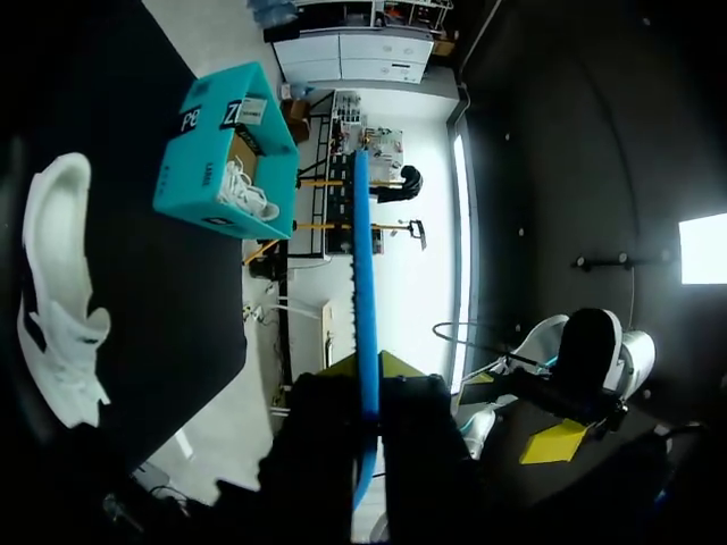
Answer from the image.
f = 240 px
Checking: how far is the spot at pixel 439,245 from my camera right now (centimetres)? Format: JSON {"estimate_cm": 325.2}
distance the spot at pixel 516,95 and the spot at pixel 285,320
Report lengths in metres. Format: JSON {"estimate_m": 4.839}
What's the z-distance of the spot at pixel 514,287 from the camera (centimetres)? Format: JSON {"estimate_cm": 298.1}
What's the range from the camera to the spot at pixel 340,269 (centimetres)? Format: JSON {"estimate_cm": 316.2}
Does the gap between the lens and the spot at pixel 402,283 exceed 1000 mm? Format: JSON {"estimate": true}
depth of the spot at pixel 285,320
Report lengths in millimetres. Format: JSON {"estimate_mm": 3172}
